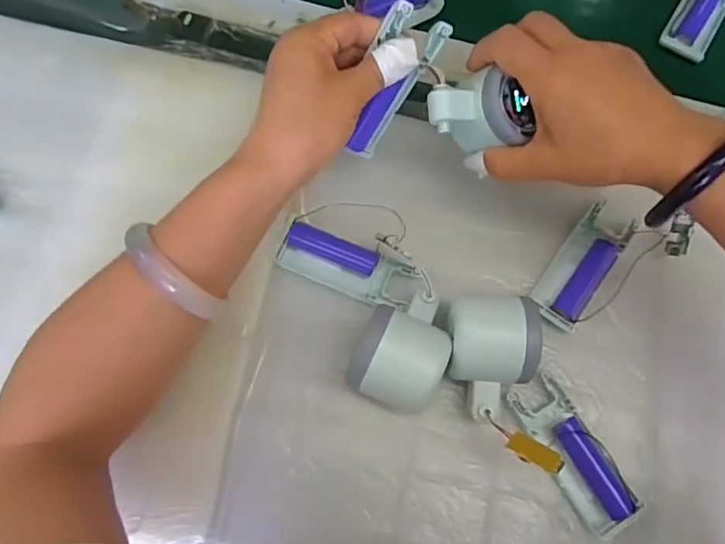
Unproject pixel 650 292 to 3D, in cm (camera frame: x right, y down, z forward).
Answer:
(20.7, 1.5, 38.1)

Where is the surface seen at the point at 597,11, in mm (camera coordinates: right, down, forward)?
(220, -244, 495)

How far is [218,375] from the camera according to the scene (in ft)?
1.212

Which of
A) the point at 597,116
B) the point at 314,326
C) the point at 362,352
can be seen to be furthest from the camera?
the point at 314,326

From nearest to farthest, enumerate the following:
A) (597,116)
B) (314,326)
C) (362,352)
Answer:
1. (597,116)
2. (362,352)
3. (314,326)

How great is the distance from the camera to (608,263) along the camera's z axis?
0.388m

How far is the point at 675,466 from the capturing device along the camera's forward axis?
36.1 centimetres

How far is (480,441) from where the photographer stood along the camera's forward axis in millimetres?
364

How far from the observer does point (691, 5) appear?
0.466 meters

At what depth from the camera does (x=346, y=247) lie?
395 millimetres

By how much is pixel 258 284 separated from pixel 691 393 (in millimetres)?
317

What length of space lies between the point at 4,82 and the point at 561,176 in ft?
1.384

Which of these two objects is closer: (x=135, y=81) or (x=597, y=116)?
(x=597, y=116)

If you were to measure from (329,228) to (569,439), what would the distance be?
0.223 meters

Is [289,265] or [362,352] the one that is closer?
[362,352]

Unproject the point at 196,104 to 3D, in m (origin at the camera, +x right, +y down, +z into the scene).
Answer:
(-0.132, -0.133, 0.423)

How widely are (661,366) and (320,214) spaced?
0.888 feet

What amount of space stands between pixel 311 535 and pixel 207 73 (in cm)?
35.7

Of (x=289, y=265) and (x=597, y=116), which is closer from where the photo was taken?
(x=597, y=116)

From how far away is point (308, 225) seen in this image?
1.299ft

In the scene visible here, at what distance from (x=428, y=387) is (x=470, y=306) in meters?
0.057

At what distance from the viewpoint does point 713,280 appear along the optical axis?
15.09 inches

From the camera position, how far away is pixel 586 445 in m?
0.344
